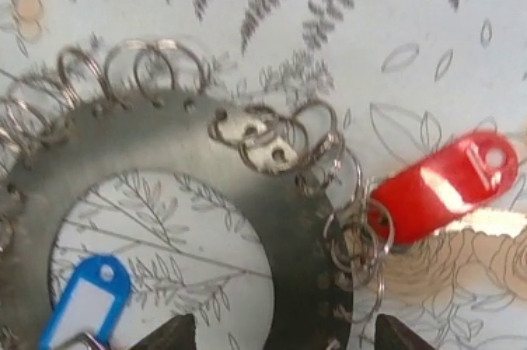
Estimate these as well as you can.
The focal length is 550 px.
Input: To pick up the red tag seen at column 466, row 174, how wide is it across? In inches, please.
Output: The red tag seen at column 466, row 174 has a width of 0.8 inches.
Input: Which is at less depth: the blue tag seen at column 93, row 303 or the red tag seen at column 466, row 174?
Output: Between the blue tag seen at column 93, row 303 and the red tag seen at column 466, row 174, the lens is nearest to the red tag.
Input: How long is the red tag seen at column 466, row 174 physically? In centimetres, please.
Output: The physical length of the red tag seen at column 466, row 174 comes to roughly 4.2 centimetres.
